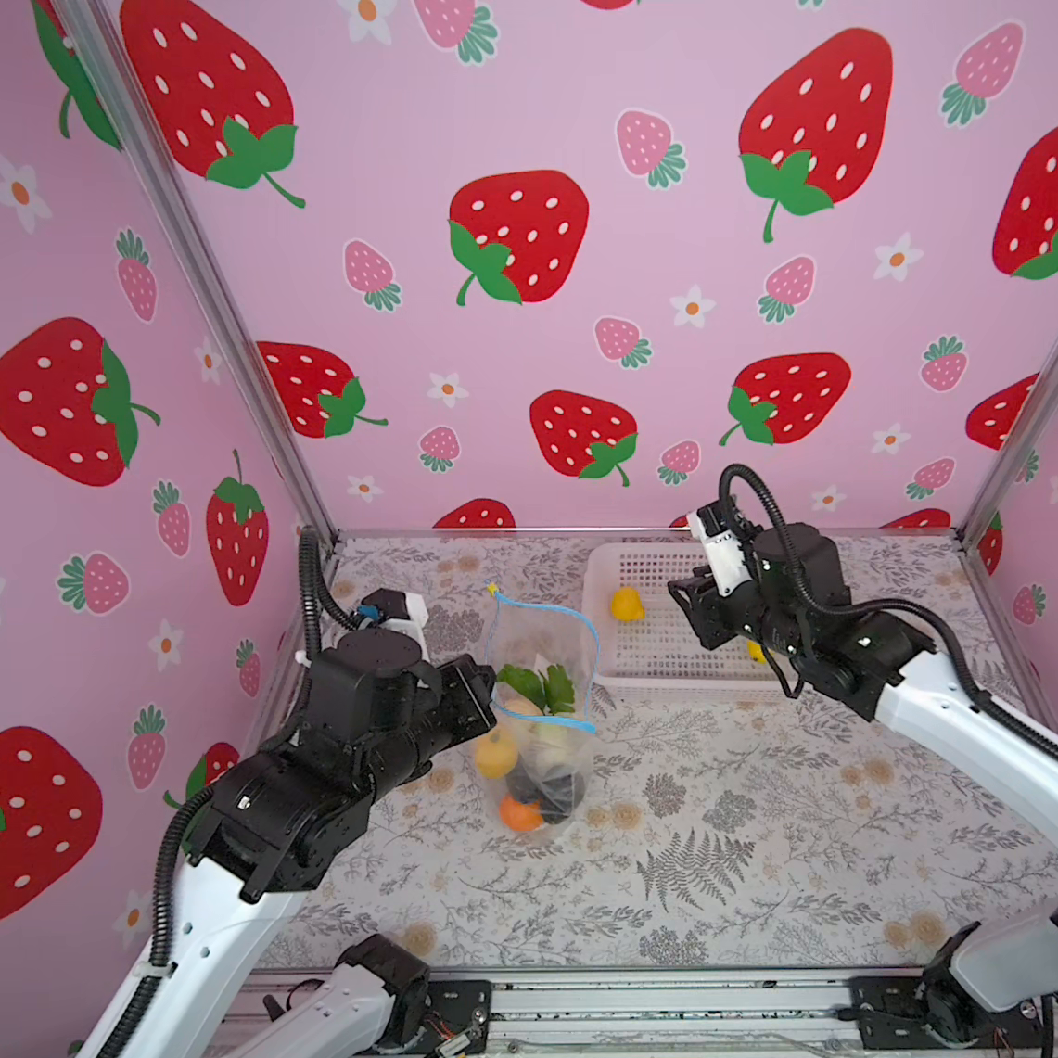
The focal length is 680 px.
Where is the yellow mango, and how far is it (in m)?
(494, 758), 0.851 m
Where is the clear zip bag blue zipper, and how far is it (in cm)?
(551, 663), 85.0 cm
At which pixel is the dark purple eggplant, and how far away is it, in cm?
(556, 793), 80.5 cm
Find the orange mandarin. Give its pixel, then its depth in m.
(521, 817), 0.852 m
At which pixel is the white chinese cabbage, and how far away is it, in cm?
(543, 748), 87.6 cm
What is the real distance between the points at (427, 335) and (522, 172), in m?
0.27
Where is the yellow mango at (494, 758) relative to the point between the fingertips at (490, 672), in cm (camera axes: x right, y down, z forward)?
-2.9, 12.9, 18.4
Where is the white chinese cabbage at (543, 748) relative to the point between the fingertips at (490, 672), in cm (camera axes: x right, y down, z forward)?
3.1, 12.1, 20.9
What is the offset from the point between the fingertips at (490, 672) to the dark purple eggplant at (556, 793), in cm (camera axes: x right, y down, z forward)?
5.3, 15.8, 13.7
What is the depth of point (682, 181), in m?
0.83
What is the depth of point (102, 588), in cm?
73.3
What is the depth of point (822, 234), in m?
0.89
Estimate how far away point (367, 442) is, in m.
1.12
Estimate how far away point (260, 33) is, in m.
0.73
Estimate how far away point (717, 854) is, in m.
0.88
